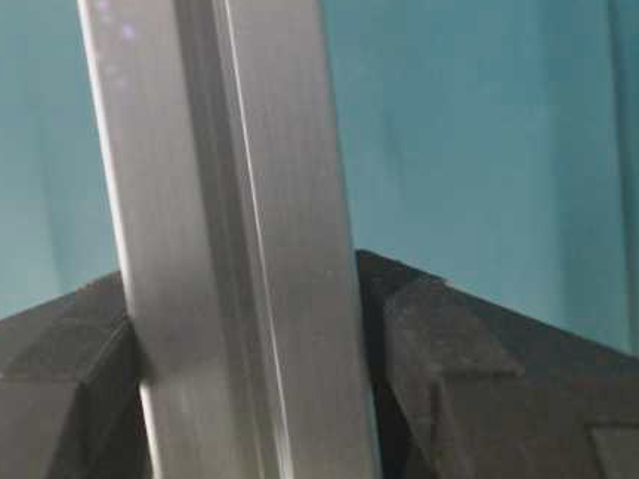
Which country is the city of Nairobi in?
Nairobi is in Kenya.
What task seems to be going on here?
The gripper seems to be holding or lining up with a grooved metal bar.
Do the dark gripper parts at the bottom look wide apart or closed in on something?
Closed in on something
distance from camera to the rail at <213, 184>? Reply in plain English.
11 cm.
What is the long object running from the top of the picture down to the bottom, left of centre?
A silver metal bar with a groove
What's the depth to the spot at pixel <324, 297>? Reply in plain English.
Estimated at 11 cm.
